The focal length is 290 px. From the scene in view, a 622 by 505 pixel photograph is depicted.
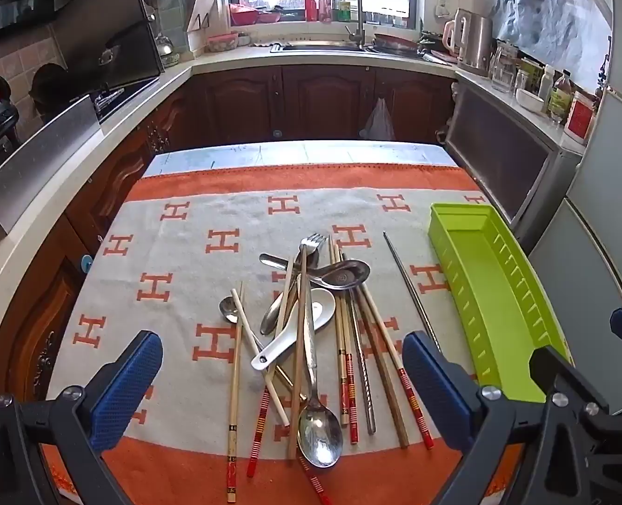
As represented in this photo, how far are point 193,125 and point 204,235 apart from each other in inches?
32.44

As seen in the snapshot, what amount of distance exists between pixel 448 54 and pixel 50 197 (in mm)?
1671

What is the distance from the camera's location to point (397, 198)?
45.0cm

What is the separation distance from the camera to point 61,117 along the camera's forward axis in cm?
33.4

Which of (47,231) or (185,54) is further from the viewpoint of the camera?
(185,54)

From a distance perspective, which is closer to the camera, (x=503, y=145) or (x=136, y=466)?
(x=136, y=466)

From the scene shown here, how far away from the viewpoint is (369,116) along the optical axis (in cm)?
108.3

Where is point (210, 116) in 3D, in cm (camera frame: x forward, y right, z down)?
(102.3, -39.9, -56.0)

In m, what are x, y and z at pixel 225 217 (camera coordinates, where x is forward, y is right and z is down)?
(0.410, -0.127, -0.052)

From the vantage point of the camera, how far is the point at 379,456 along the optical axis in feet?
0.678

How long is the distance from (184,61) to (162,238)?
3.438 feet

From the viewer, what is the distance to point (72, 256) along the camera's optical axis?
380 millimetres

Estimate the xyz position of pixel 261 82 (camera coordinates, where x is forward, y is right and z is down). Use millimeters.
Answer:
(947, -176, -652)

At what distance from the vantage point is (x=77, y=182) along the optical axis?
0.365 meters

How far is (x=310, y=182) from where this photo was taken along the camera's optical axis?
1.544ft

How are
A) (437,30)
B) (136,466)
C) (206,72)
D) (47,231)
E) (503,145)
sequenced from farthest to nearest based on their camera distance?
1. (437,30)
2. (206,72)
3. (503,145)
4. (47,231)
5. (136,466)

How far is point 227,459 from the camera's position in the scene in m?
0.198

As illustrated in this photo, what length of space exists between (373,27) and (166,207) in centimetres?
151.4

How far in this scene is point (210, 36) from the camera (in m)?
1.059

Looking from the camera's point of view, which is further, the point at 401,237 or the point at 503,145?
the point at 503,145

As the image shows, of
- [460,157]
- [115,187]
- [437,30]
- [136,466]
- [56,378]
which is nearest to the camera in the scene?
[136,466]

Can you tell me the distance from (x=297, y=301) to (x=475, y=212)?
298mm

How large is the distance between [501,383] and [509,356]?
83 millimetres
